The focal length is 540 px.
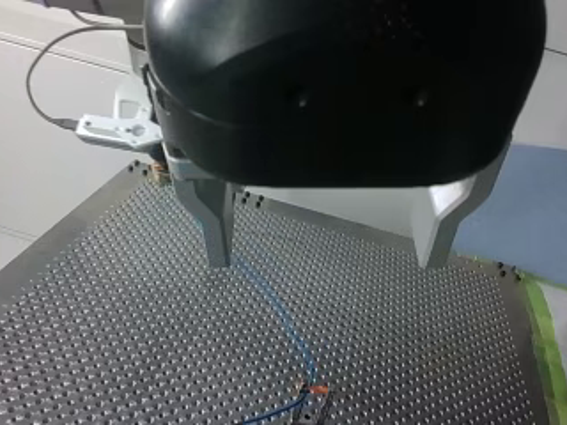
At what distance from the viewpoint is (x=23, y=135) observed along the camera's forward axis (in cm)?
170.8

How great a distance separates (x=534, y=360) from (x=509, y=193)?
0.57 m

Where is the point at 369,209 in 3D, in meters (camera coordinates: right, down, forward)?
(0.247, -0.008, 1.547)

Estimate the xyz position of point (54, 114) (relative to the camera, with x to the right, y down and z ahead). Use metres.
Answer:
(-0.695, -0.298, 1.649)

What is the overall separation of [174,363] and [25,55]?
1.26 metres

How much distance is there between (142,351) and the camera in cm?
68.6

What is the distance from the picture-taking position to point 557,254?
1151mm

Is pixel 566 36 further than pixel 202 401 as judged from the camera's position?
Yes

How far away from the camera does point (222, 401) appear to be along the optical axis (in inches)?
25.29

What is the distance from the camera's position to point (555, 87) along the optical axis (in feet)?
4.60

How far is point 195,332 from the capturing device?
73.5 centimetres

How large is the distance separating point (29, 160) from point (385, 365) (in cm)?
143.7

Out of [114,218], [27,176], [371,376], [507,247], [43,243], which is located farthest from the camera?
[27,176]

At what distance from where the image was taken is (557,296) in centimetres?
102.2

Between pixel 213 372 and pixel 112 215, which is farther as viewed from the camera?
pixel 112 215

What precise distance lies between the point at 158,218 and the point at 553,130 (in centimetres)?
109.1

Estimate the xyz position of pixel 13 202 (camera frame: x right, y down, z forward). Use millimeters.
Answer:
(-921, -33, 1846)

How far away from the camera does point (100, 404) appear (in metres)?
0.60

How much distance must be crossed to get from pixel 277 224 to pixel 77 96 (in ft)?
2.96

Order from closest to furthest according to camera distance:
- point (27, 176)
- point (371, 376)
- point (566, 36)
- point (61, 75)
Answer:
point (371, 376)
point (566, 36)
point (61, 75)
point (27, 176)

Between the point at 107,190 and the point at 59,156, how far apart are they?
815mm

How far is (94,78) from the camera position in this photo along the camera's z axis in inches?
61.66

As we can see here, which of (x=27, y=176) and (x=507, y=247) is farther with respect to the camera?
(x=27, y=176)
